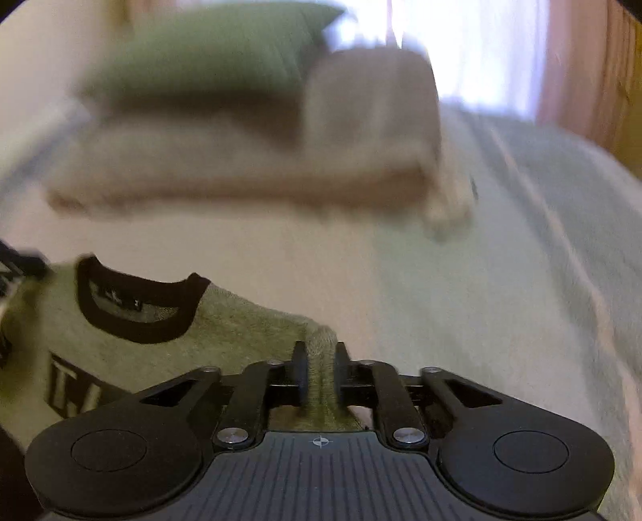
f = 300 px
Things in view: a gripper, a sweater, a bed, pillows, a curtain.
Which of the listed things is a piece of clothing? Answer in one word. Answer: Sweater
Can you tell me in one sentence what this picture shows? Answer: A black gripper is held over a bed with a green sweater lying on it, with blurry pillows stacked near a bright curtained window behind.
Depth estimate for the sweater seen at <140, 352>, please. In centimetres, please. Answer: around 18.0 centimetres
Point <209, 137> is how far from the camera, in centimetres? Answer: around 30.8 centimetres
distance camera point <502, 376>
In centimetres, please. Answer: around 17.7 centimetres
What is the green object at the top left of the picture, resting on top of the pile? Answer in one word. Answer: Pillow
